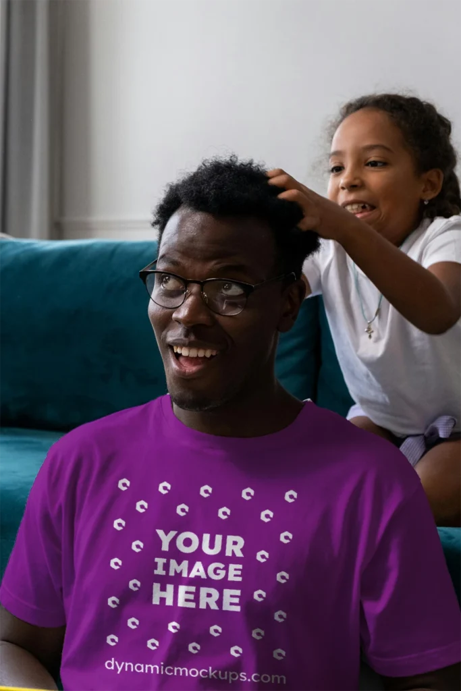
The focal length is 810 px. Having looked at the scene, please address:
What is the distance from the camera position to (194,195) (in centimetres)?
94

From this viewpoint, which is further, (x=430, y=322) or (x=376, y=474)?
(x=430, y=322)

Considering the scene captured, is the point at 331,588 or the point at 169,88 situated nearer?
the point at 331,588

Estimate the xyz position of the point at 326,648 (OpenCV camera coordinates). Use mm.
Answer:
(102, 322, 859)

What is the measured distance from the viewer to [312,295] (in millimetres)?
1798

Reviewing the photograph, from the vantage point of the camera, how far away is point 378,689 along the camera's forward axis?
38.2 inches

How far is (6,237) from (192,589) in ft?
5.35

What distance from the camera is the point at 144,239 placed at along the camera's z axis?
10.6ft

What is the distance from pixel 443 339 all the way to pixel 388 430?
21 centimetres

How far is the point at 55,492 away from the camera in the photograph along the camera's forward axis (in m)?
0.94

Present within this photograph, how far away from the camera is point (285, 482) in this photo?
90cm

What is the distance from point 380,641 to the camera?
0.85 metres

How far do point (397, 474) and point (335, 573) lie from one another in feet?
0.42

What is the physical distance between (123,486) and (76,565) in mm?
102

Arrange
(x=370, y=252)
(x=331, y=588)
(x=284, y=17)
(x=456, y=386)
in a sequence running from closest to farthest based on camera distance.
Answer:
(x=331, y=588) < (x=370, y=252) < (x=456, y=386) < (x=284, y=17)

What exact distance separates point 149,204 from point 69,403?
4.78 ft

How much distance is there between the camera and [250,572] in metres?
0.86

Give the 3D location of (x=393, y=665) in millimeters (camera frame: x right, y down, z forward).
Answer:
(172, 337, 852)

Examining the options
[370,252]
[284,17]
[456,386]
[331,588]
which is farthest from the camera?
[284,17]

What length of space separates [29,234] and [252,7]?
126 cm

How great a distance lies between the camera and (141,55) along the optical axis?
10.6ft

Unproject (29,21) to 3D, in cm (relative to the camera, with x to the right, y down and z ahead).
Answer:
(-83, -133, 332)
